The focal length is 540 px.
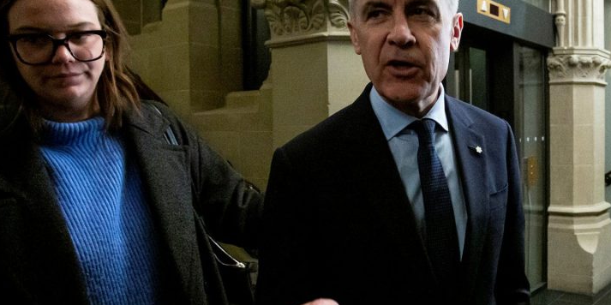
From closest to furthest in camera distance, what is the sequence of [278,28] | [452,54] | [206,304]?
[206,304]
[278,28]
[452,54]

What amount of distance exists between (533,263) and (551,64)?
191cm

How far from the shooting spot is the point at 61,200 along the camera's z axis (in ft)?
3.35

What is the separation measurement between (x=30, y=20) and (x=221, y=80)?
325cm

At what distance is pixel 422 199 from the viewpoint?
1098 millimetres

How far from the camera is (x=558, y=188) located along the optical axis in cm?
552

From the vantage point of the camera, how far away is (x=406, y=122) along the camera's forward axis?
1.12 metres

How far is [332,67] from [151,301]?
1798 mm

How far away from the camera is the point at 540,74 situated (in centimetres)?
539

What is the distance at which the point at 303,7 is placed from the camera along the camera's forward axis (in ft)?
8.86

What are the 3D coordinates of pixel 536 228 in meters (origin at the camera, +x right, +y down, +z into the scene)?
(2.16, 0.71, 5.28)

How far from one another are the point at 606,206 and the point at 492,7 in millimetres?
3024

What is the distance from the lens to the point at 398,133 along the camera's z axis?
1127mm

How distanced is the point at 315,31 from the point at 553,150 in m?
3.79

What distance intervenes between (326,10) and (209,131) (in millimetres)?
1633

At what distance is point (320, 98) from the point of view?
2.70 m

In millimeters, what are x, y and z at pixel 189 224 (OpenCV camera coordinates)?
(-251, 156, 1153)

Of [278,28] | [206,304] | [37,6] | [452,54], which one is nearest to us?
[37,6]

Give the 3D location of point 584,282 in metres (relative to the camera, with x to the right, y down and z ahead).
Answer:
(2.61, 1.21, 5.31)

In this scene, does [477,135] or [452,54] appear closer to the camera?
[477,135]

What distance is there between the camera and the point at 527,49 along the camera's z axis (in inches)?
199

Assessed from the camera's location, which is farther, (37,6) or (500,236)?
(500,236)

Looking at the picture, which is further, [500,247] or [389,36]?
[500,247]
